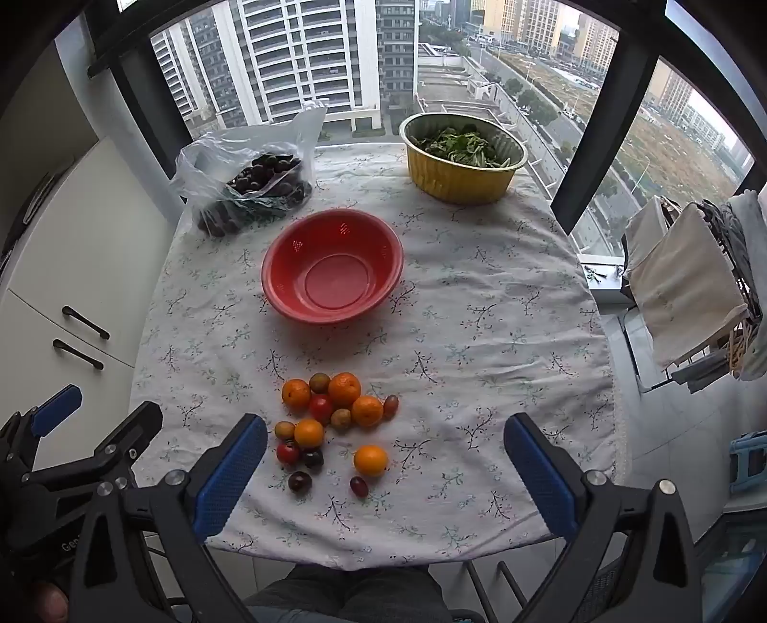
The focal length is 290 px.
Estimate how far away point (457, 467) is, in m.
0.325
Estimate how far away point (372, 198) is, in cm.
50.2
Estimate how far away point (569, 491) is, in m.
0.066
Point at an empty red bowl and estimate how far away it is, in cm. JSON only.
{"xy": [332, 266], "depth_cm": 44.1}
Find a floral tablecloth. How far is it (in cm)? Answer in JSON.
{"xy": [479, 312], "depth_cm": 40.5}
